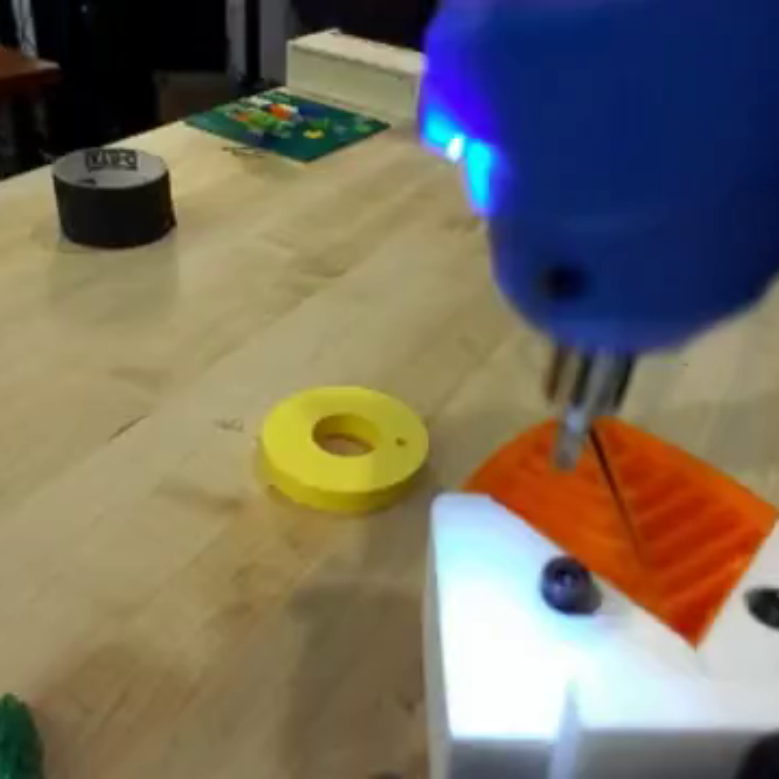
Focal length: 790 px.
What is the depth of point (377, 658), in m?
0.331
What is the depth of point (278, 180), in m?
0.737
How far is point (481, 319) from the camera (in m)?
0.570
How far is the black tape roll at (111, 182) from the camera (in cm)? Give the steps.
True size ≈ 8.1 cm
Edge pixels: (59, 205), (170, 189)
Size in the image = √((170 - 59)² + (205 - 189)²) = 112 px
Depth = focal length × true size / size in the image = 790 × 8.1 / 112 = 57.1 cm
